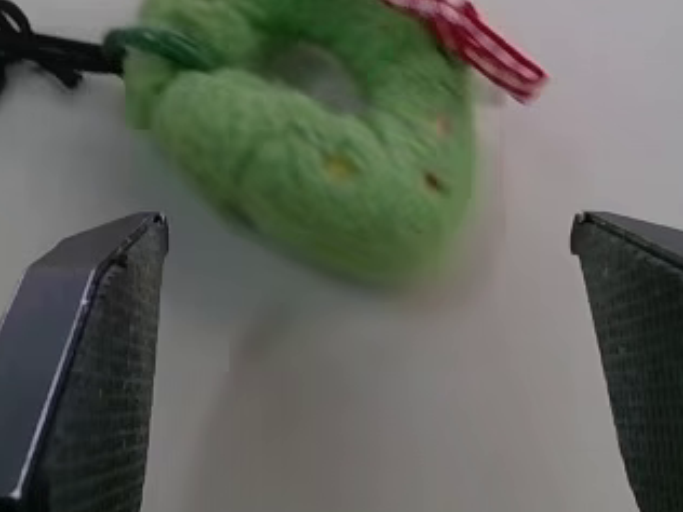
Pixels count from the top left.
Operator: If I'm looking through this camera, how far away is the point at (260,353)? [inches] Round it. Digits only.
Robot: 5
Operator: Report the depth value at the point at (195,128). [inches] Round it. Digits only.
Robot: 5
Operator: depth of the point at (511,52)
[inches] Round it. Digits only.
Robot: 6
Operator: Tell me the distance between the camera and the point at (141,240). [inches] Round it. Digits only.
Robot: 4
Operator: what depth is the point at (320,251) at
[inches] Round it. Digits only.
Robot: 5
